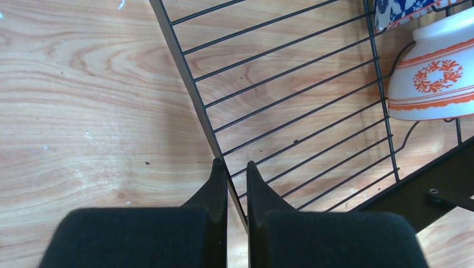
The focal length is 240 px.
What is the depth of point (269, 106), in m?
0.198
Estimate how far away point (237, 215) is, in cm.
20.5
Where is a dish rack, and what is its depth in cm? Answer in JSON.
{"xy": [168, 24], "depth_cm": 15.8}
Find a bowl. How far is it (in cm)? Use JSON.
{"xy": [431, 80], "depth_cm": 16.6}
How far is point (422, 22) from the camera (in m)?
0.233
